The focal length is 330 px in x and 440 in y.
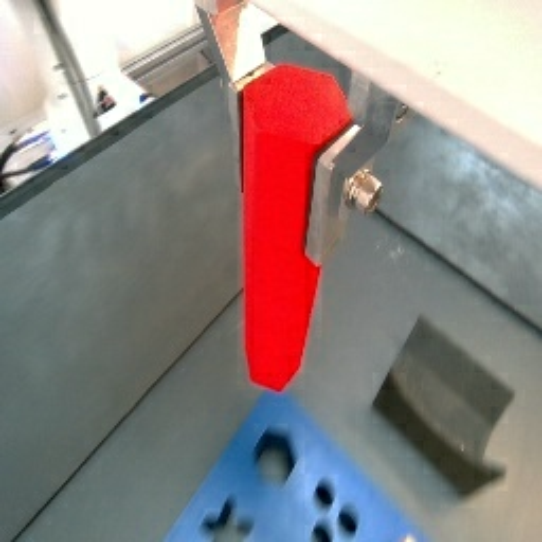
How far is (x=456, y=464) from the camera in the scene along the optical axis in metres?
0.340

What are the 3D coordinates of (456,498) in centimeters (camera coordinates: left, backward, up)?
(-21.0, -36.0, -18.5)

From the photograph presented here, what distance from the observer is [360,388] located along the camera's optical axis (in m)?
0.419

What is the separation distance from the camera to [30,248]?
34.0cm

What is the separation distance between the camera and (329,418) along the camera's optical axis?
40.0 cm

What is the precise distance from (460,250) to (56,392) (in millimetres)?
551

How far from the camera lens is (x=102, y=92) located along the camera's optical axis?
0.501 metres

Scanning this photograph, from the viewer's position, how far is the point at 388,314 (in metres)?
0.471

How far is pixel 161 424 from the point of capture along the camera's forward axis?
395 mm

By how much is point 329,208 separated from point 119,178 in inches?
13.04

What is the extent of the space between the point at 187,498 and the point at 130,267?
20.7 cm

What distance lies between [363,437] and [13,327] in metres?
0.389

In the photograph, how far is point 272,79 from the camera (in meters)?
0.129

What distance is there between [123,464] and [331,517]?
0.761 ft

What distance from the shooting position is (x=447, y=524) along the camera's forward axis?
348mm

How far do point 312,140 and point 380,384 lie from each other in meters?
0.358

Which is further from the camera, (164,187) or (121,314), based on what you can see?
(164,187)

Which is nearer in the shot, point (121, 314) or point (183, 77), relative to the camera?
point (121, 314)

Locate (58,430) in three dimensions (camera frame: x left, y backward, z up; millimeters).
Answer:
(223, -355, -128)

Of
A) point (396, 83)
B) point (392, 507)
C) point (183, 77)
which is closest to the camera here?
point (396, 83)

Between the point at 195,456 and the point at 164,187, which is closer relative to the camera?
the point at 195,456

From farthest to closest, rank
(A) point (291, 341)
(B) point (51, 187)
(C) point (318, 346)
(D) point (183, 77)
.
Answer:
1. (D) point (183, 77)
2. (C) point (318, 346)
3. (B) point (51, 187)
4. (A) point (291, 341)

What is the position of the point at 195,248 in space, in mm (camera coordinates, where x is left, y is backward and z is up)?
(91, -440, 25)
